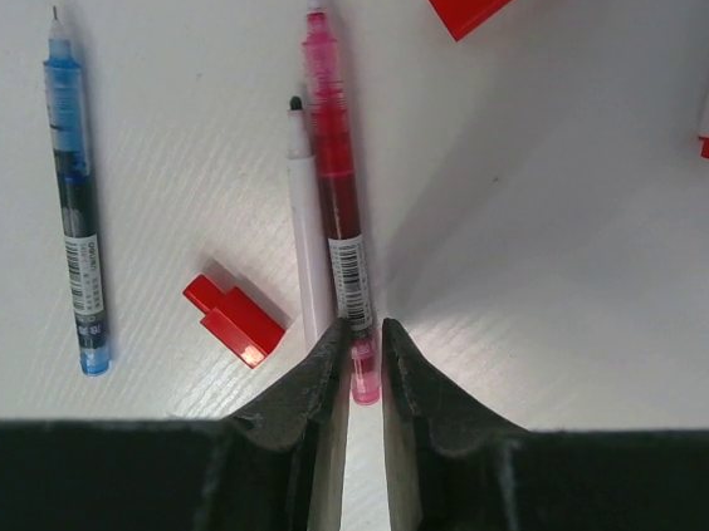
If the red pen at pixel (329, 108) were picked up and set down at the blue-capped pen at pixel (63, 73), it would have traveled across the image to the left.
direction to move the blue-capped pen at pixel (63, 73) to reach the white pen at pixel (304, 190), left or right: right
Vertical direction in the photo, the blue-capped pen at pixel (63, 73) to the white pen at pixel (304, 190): down.
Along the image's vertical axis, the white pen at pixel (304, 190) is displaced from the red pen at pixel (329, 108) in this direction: down.
